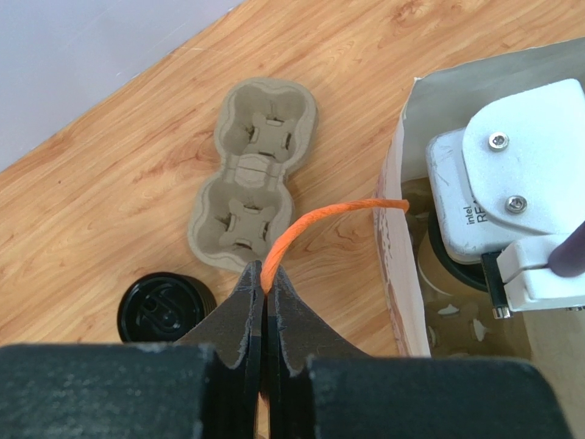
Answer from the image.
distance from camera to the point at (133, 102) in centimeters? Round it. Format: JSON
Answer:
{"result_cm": 52}
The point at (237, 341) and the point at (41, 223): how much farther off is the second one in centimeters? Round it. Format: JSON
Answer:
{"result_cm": 43}
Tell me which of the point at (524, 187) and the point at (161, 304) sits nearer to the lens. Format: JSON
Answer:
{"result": "point at (524, 187)"}
